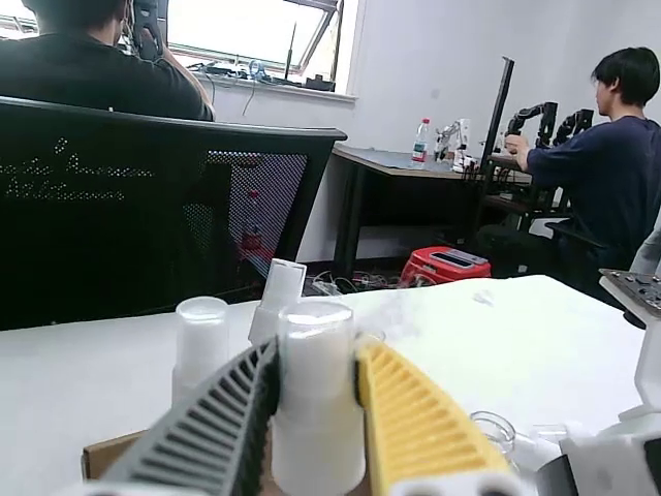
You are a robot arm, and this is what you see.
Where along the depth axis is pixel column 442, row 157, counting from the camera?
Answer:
2.19 m
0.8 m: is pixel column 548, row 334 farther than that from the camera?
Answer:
No
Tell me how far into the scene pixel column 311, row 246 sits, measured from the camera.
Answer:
2.36 m
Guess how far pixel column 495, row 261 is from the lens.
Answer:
1.76 m
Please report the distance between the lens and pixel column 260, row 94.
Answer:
2.04 m
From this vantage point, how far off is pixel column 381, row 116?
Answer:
2.29 m
